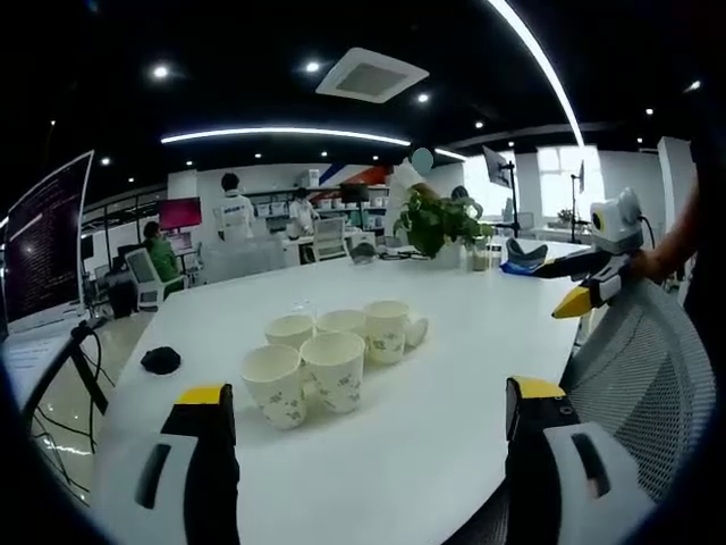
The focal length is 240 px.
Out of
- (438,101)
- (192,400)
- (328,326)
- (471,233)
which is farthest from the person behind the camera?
(438,101)

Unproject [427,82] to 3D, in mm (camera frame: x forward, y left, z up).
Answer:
(2607, -847, 2731)

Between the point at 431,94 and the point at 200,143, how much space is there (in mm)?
4134

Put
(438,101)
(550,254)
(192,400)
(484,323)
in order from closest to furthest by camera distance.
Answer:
(192,400)
(484,323)
(550,254)
(438,101)

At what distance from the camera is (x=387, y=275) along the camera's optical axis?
91.6 cm

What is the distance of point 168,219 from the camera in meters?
2.01

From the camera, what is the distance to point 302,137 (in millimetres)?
4352

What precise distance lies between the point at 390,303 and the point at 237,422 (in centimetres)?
29.2

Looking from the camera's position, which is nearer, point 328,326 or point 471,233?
point 328,326

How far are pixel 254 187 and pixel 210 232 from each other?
4.357 feet

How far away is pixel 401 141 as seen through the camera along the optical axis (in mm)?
4483

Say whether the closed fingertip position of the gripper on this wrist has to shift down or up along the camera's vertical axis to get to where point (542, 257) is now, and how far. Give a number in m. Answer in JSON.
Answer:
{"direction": "up", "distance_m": 0.100}

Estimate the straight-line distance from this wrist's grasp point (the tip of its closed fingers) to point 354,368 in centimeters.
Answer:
12.6

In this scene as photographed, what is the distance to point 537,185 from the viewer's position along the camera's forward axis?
14.167 feet

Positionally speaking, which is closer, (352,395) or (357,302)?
(352,395)

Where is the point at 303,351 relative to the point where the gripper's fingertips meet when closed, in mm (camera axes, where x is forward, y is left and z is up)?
(133, 72, -41)

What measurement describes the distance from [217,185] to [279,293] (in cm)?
464.7

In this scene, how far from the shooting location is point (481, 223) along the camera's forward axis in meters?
0.84

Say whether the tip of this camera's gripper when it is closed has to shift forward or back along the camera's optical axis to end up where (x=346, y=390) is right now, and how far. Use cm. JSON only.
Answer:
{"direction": "forward", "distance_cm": 11.5}

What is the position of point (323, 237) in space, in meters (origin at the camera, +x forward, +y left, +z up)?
(3.125, 0.591, 0.442)

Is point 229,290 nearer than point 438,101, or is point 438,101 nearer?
point 229,290

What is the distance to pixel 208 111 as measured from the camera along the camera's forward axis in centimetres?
222.9

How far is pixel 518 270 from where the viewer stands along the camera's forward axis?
0.73 m

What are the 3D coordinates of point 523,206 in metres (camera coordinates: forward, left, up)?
(4.713, -3.690, 1.551)

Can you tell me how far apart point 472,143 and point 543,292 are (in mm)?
5510

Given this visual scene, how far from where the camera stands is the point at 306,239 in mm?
3055

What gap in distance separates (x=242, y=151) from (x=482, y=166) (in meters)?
5.69
